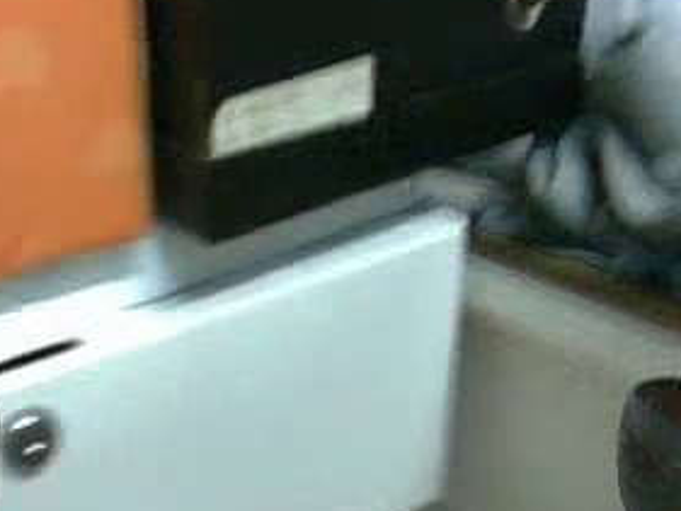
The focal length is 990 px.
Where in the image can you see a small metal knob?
(30,441)

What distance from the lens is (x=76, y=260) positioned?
32.3 centimetres

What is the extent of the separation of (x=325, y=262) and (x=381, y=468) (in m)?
0.115

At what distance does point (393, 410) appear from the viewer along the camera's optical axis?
0.432 m

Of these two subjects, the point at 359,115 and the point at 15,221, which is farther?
the point at 359,115

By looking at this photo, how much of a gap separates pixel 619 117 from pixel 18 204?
256 millimetres

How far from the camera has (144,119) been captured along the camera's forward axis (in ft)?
1.036

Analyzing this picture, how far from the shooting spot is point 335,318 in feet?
1.274

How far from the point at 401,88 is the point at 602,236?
0.117 metres

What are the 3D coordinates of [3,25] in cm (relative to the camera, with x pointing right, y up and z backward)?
(-9.4, 6.4, -27.7)

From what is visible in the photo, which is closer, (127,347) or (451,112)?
(127,347)

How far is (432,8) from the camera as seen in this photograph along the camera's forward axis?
1.171 ft

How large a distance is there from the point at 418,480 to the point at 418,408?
44 mm

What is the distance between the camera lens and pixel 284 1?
0.313m

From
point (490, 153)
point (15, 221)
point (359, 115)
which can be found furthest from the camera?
point (490, 153)

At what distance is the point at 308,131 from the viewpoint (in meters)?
0.337

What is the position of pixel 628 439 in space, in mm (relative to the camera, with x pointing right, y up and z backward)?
(29, -19, -103)

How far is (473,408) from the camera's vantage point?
0.445 meters
